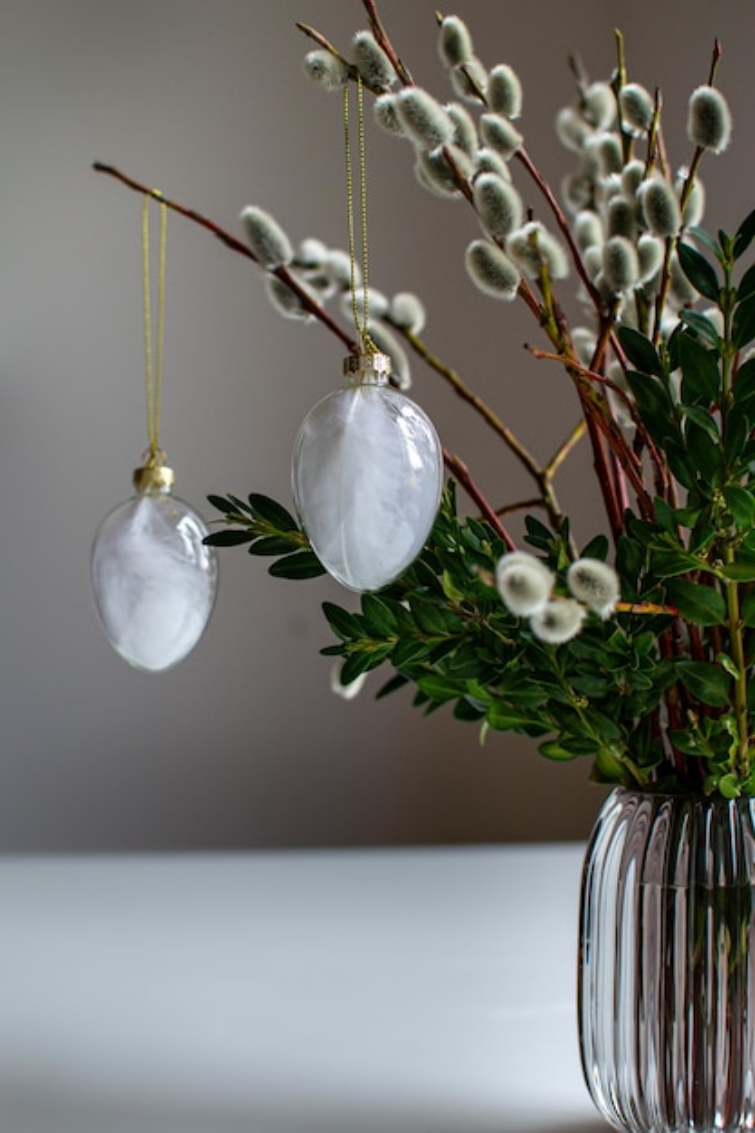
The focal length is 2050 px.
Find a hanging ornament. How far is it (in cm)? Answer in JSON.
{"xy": [366, 447], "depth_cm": 57.9}
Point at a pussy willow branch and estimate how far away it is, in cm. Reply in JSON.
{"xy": [314, 310], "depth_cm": 69.4}
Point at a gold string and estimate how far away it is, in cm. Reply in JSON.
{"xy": [363, 216], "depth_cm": 70.4}
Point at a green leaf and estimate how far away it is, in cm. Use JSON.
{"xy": [697, 371], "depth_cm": 60.2}
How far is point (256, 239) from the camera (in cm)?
67.4
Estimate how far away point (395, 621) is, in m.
0.64
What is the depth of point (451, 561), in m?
0.63
